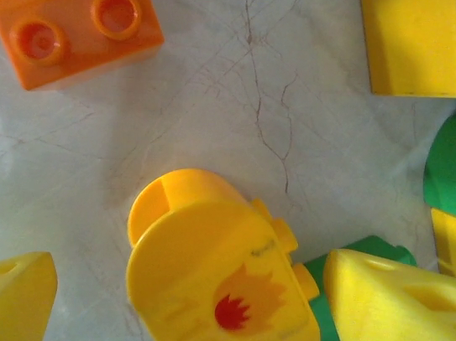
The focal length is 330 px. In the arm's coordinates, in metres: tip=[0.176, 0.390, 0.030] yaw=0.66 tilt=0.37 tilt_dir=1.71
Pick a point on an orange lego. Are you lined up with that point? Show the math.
Orange lego: pixel (75, 13)
Going straight down, the gripper lands at: (189, 268)
Gap right in the image ≈ -0.026 m
Gap up in the image ≈ 0.064 m
Image right, in the arm's axes = (cos(yaw), sin(yaw)) = (cos(0.66), sin(0.66)) = (0.790, 0.613)
Image up, in the arm's axes = (-sin(yaw), cos(yaw)) = (-0.613, 0.790)
Move = gap right · image right + gap up · image up = -0.026 · (0.790, 0.613) + 0.064 · (-0.613, 0.790) = (-0.060, 0.035) m
Target = tip + move = (0.176, 0.390) + (-0.060, 0.035) = (0.116, 0.425) m
Length of the move = √((-0.060)² + 0.035²) = 0.069 m
Lined up (within 0.02 m)? 0.069 ≥ 0.02, so no
